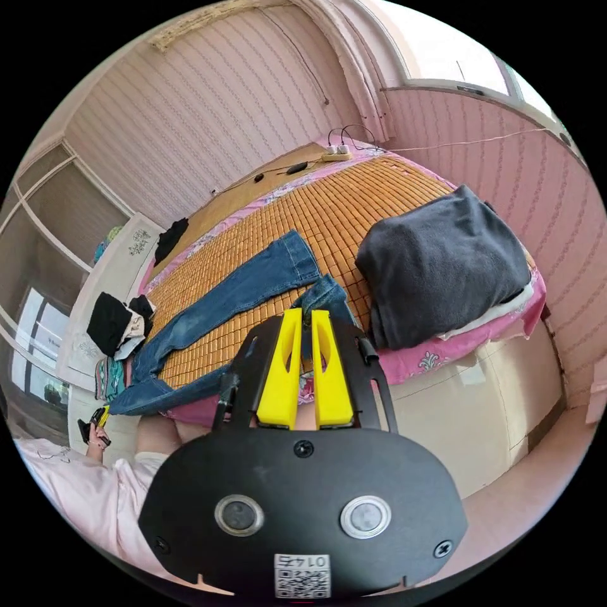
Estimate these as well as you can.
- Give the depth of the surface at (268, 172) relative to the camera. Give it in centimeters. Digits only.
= 112.4
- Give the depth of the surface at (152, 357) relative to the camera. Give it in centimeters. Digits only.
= 59.3
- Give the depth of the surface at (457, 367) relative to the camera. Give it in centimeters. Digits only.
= 58.7
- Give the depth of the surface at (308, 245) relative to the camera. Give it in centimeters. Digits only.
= 51.7
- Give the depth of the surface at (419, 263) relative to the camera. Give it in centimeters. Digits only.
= 23.8
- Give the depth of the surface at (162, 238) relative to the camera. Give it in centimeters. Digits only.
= 141.0
